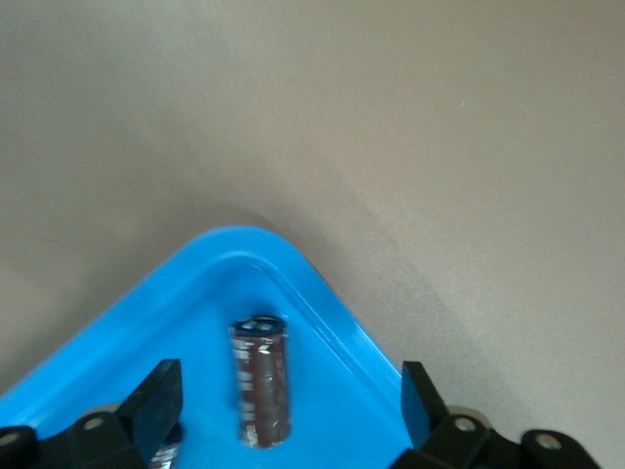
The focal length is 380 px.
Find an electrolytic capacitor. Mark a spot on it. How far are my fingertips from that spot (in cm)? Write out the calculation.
Where the fingertips would meet: at (291, 381), depth: about 16.4 cm
Electrolytic capacitor: at (260, 378), depth: about 18.3 cm
Forward = object depth - fingertip depth = 18.3 - 16.4 = 1.9 cm
Right of the fingertips: about -1.6 cm
Down from the fingertips: about 0.5 cm
Total distance = sqrt(forward^2 + right^2 + down^2) = sqrt(1.9^2 + (-1.6)^2 + 0.5^2) = 2.5 cm
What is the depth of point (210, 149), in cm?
19.1
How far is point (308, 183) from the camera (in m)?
0.198
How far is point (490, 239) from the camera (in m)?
0.211
